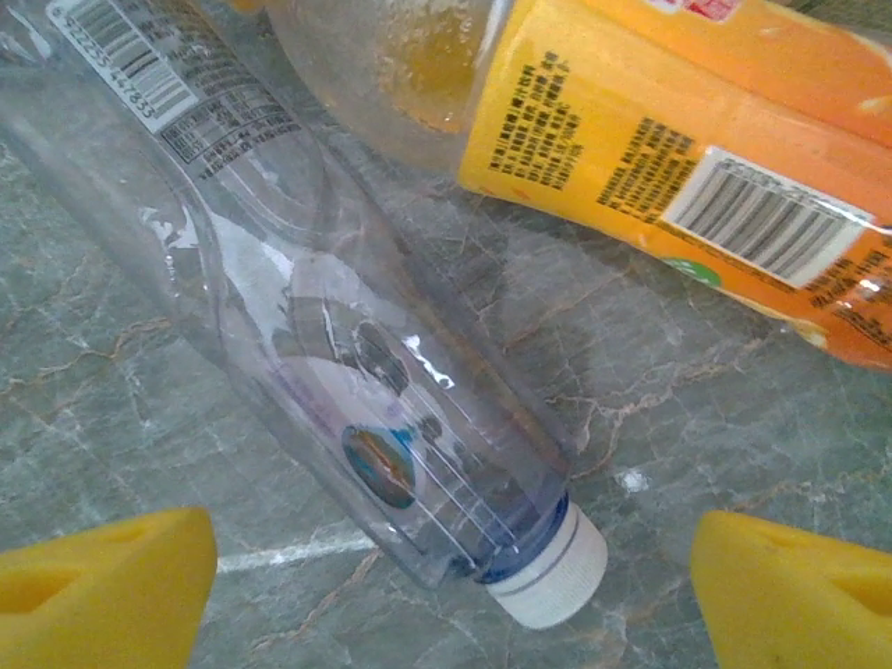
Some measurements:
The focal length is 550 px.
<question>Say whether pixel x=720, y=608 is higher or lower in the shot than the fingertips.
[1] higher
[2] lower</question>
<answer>[2] lower</answer>
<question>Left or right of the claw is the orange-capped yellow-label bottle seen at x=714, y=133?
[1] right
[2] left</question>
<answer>[1] right</answer>
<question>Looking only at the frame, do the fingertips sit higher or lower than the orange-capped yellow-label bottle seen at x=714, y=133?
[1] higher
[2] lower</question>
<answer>[2] lower</answer>
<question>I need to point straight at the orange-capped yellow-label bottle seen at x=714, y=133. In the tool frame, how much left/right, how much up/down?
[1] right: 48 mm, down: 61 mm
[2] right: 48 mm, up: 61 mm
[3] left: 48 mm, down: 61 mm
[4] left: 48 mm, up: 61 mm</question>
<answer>[2] right: 48 mm, up: 61 mm</answer>
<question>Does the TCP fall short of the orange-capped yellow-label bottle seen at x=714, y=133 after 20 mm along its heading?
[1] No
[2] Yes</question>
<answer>[2] Yes</answer>
